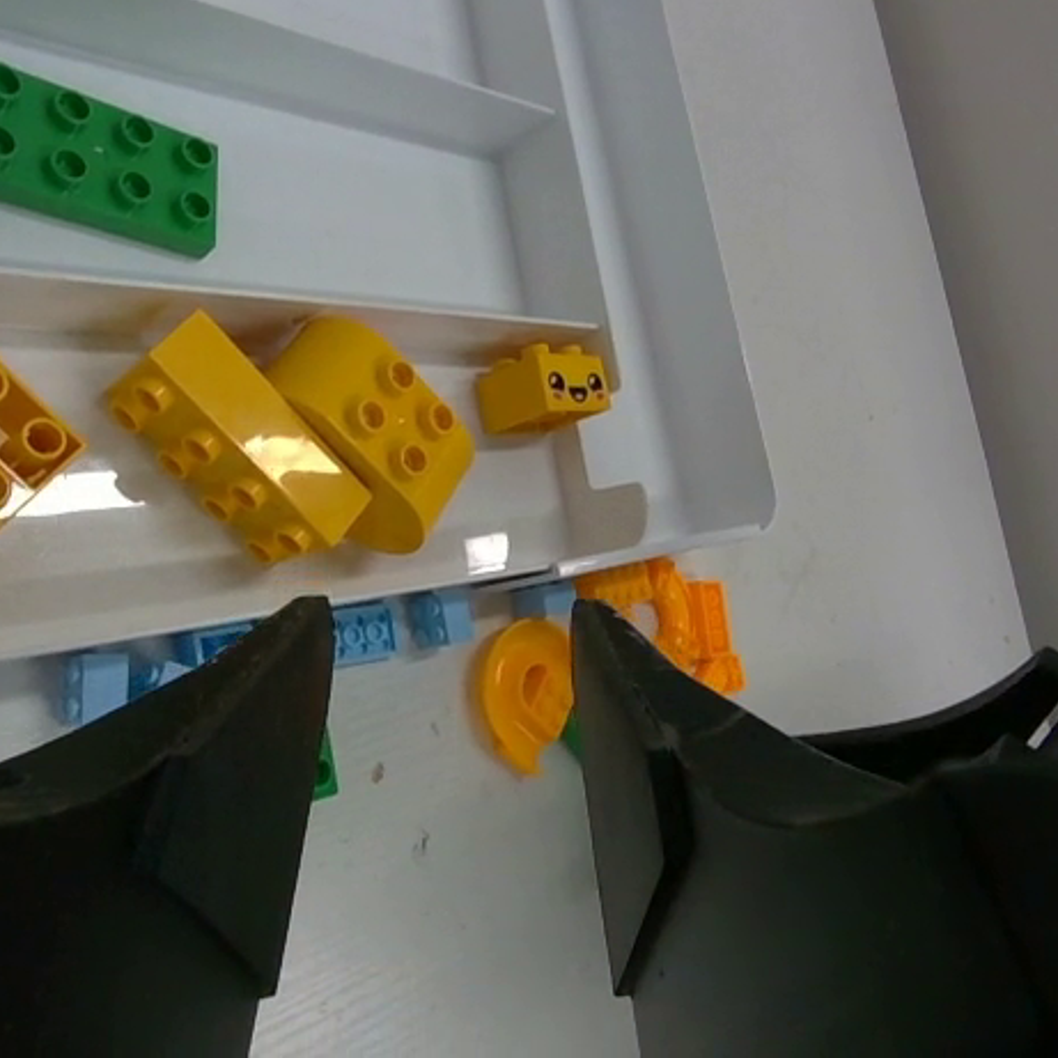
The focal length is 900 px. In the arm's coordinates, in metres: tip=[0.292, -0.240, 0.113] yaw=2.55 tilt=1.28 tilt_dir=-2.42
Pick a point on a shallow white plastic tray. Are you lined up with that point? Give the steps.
Shallow white plastic tray: pixel (678, 395)
Spot straight below the gripper: (198, 680)
Error right in the image ≈ 0.193 m
Error up in the image ≈ 0.134 m
Image right, in the arm's axes = (cos(yaw), sin(yaw)) = (cos(2.55), sin(2.55)) = (-0.830, 0.558)
Image up, in the arm's axes = (-sin(yaw), cos(yaw)) = (-0.558, -0.830)
Move = error right * image right + error up * image up = 0.193 * (-0.830, 0.558) + 0.134 * (-0.558, -0.830) = (-0.235, -0.004) m
Target = tip + move = (0.292, -0.240) + (-0.235, -0.004) = (0.057, -0.244) m
Distance to move = sqrt((-0.235)^2 + (-0.004)^2) = 0.235 m
Lined up (within 0.02 m)? 0.235 >= 0.02, so no
